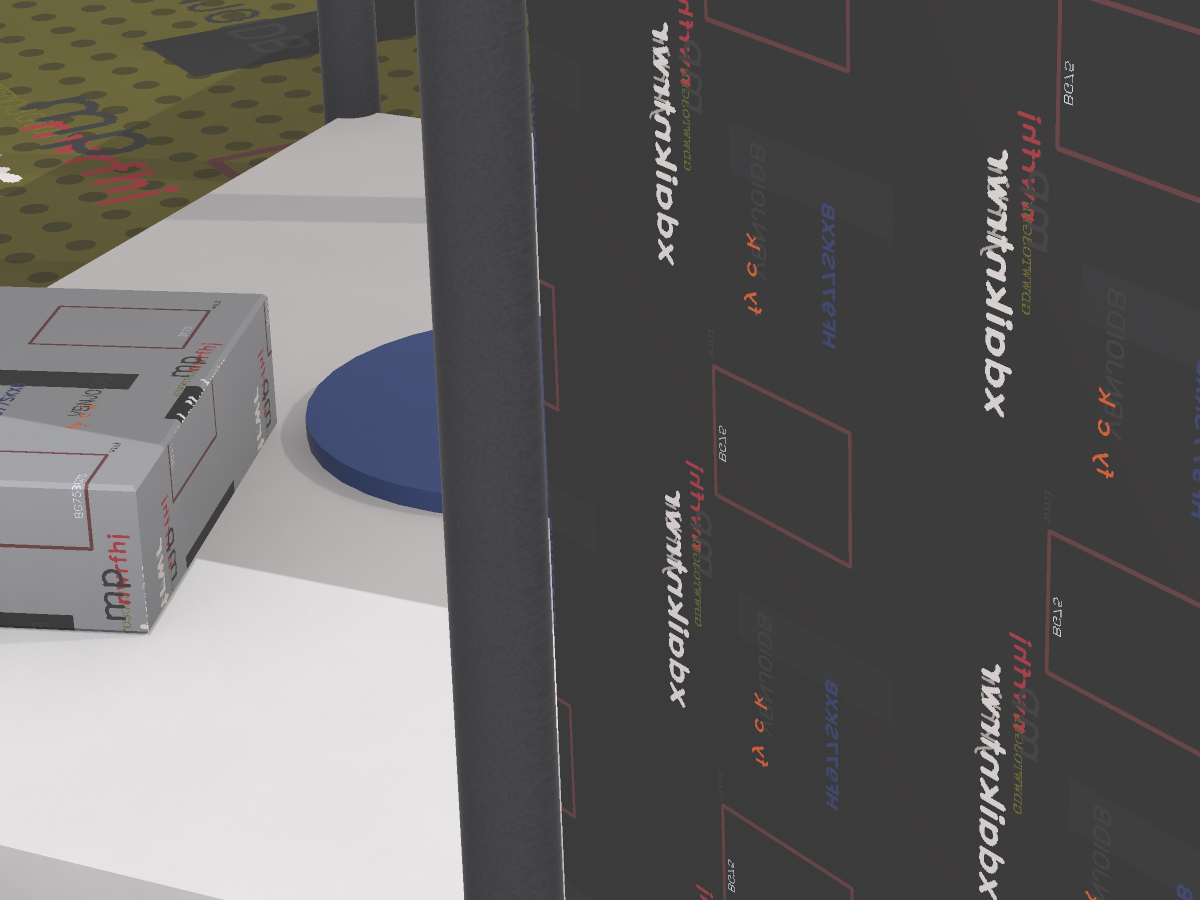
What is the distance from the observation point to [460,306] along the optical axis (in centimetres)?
44.6

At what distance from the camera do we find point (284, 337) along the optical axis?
0.714 meters

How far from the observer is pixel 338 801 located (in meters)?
0.539

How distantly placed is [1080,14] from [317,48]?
0.657 m

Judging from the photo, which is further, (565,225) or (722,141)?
(565,225)

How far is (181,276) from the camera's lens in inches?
29.43

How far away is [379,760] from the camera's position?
21.66 inches

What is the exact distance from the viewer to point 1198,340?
0.306m

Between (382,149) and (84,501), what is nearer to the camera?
(84,501)

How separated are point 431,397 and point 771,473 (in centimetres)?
31.1

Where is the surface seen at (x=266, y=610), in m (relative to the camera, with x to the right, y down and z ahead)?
(-0.056, 0.027, 0.600)

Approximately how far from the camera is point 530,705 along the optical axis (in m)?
0.470

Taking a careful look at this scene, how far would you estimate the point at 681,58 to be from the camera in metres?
0.360

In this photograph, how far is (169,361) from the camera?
0.631 metres

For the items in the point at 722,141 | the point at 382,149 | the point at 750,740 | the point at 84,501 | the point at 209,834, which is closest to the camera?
the point at 722,141

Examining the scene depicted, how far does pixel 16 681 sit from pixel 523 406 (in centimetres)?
15.8

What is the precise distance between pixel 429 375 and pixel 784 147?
1.107 ft

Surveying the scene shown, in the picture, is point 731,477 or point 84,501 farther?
point 84,501

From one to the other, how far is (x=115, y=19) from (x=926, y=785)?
2.179ft

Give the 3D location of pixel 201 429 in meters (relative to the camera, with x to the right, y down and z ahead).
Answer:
(-0.070, -0.004, 0.620)

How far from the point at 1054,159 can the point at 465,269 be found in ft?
0.461

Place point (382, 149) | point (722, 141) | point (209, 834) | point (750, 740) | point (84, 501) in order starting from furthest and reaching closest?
point (382, 149), point (84, 501), point (209, 834), point (750, 740), point (722, 141)

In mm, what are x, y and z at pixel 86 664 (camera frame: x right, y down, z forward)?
(-84, 35, 584)
